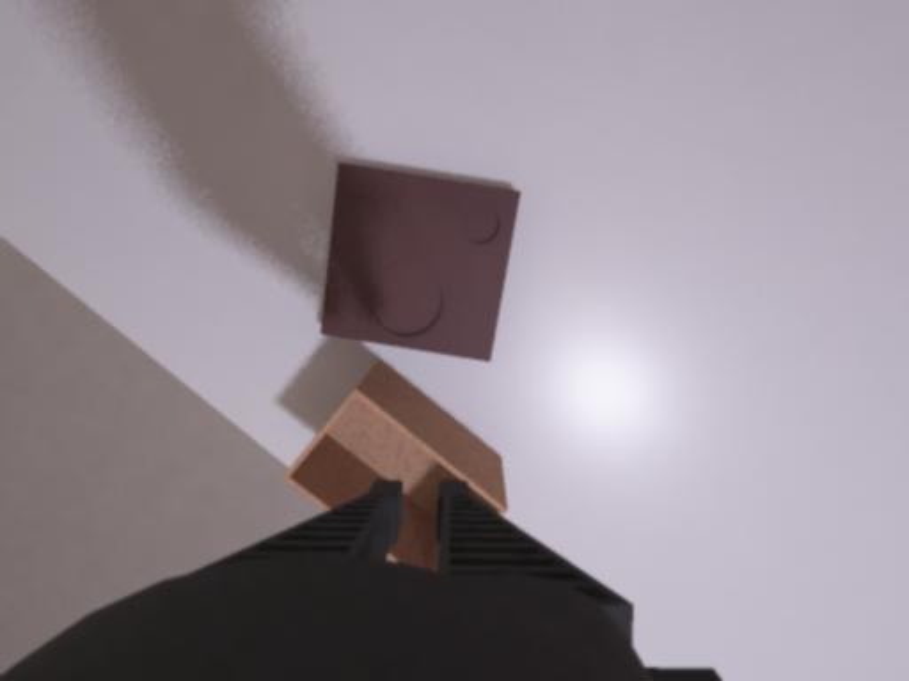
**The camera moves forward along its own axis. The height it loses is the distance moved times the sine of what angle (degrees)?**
78 degrees.

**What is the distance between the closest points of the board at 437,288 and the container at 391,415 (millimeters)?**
12 mm.

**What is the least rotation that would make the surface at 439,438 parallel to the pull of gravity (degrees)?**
0 degrees.

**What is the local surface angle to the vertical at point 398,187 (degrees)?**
90 degrees.

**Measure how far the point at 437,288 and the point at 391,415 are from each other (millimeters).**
78 mm.

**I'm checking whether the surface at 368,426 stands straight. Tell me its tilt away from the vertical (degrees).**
90 degrees.

